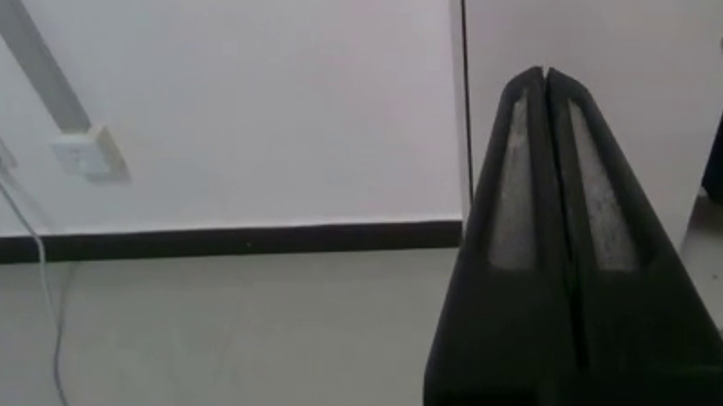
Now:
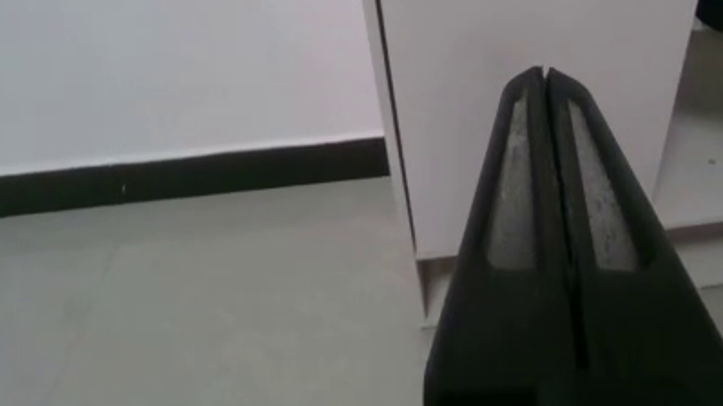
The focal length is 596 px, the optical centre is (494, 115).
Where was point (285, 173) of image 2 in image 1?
[376, 240]
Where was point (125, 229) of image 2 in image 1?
[254, 276]
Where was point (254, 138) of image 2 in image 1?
[355, 215]
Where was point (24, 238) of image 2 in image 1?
[179, 277]
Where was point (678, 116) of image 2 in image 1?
[695, 224]
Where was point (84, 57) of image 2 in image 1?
[239, 155]
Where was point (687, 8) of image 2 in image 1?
[691, 205]
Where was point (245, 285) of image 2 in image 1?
[345, 333]
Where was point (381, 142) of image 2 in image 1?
[453, 223]
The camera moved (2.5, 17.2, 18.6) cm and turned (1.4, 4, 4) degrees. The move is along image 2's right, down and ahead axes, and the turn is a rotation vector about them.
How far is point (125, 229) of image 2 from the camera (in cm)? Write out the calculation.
In image 1: (254, 276)
Lens distortion: small
With the camera's turn undone = (254, 276) rotated by (-1.4, -4, -4) degrees = (215, 316)
Shift in x = 215 - 125 = 90 px
Pixels from centre = 215 - 494 = -279 px
Depth = (focal length × move right - pixels from centre × move ahead) / shift = (596 × 2.5 - (-279) × 18.6) / 90 = (1490 - (-5189.4)) / 90 = 6679.4 / 90 = 74.2 cm
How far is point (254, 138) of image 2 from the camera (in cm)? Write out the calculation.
In image 1: (355, 215)
Lens distortion: small
With the camera's turn undone = (355, 215) rotated by (-1.4, -4, -4) degrees = (318, 243)
Shift in y = 243 - 138 = 105 px
Pixels from centre = 243 - 115 = 128 px
Depth = (focal length × move down - pixels from centre × move ahead) / shift = (596 × 17.2 - 128 × 18.6) / 105 = (10251.2 - 2380.8) / 105 = 7870.4 / 105 = 75.0 cm
